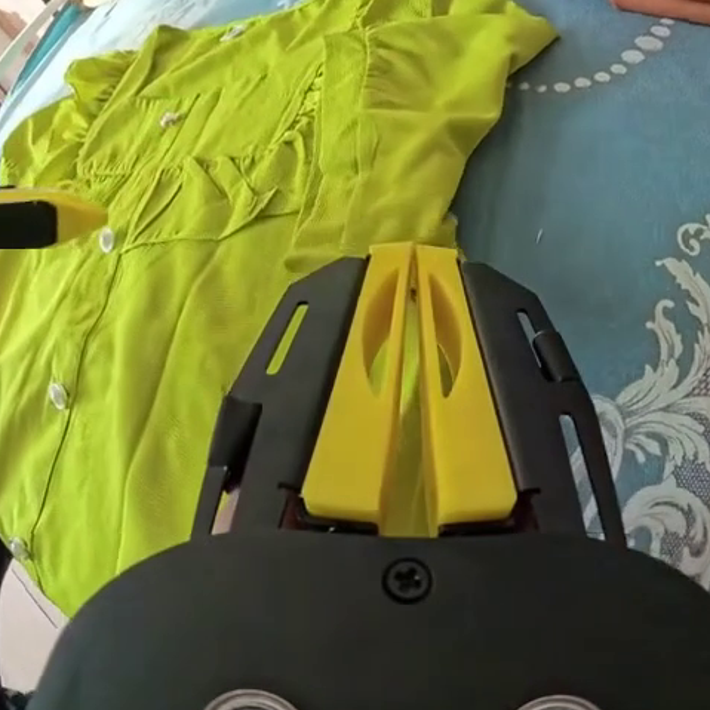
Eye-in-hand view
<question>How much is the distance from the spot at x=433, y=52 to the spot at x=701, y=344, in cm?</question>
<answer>about 29.1 centimeters</answer>
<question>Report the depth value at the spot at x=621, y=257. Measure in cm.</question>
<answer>about 20.7 centimeters</answer>
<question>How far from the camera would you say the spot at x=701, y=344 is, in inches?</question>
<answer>about 7.1 inches</answer>
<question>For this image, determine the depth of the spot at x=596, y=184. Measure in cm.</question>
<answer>about 22.2 centimeters</answer>
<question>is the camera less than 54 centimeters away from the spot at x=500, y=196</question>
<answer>yes</answer>
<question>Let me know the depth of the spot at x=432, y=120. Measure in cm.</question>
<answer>about 25.7 centimeters</answer>
